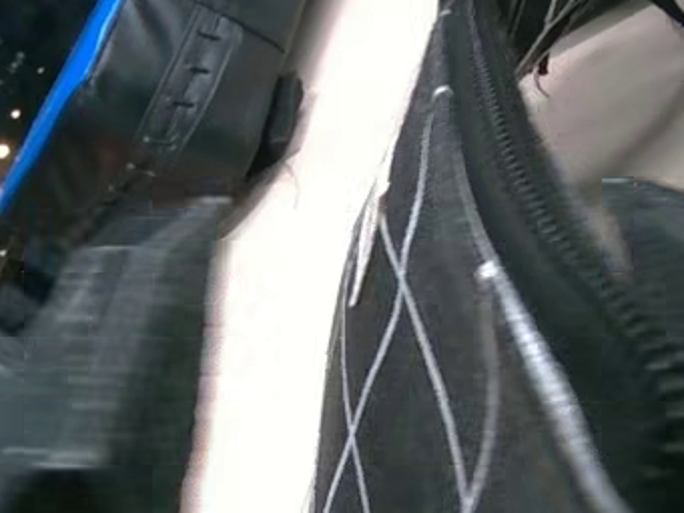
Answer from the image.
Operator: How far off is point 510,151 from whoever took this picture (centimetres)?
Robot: 10.1 cm
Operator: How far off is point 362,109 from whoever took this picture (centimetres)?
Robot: 40.7 cm
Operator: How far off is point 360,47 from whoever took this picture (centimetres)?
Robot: 45.8 cm
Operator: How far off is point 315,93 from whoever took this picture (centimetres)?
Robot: 47.1 cm
